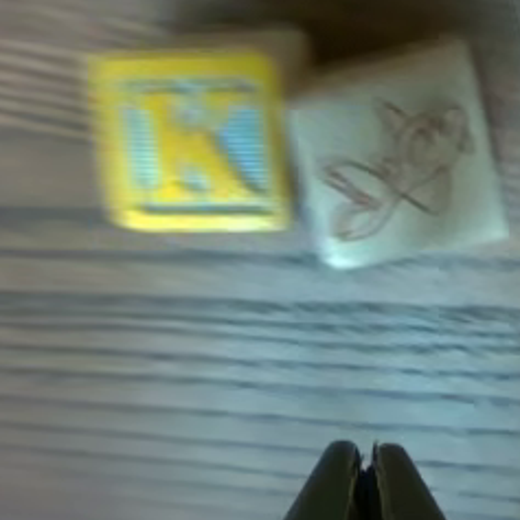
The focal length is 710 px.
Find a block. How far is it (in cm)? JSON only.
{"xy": [391, 139], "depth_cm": 11.2}
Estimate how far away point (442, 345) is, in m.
0.159
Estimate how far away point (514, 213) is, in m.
0.146
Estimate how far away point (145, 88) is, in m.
0.113
